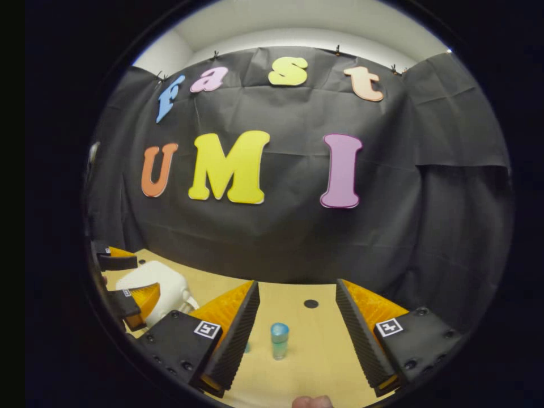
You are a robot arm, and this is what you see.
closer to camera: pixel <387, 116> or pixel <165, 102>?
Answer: Pixel <387, 116> is closer.
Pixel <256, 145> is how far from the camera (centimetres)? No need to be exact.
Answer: It's about 74 cm away.
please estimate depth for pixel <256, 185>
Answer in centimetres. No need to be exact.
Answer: The depth is 75 cm.
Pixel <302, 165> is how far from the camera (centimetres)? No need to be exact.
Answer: Pixel <302, 165> sits about 71 cm away.
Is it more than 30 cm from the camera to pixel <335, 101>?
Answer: Yes
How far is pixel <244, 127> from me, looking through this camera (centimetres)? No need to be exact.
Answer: It's roughly 75 cm from the lens.
